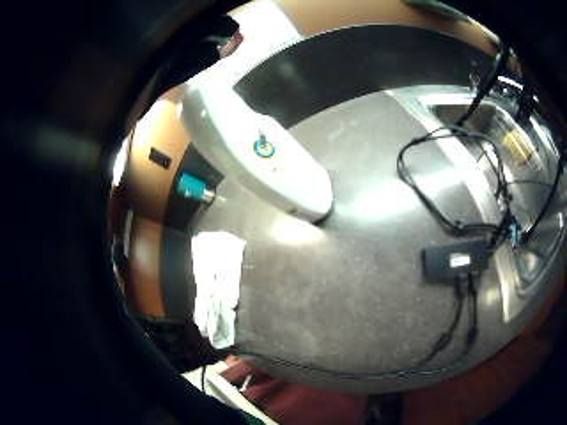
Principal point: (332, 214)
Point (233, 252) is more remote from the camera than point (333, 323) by 11.5 cm.
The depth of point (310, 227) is 23.8 cm.
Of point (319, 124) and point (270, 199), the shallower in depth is point (270, 199).
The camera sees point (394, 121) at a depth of 24.4 cm.
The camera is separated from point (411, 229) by 18.0 cm.
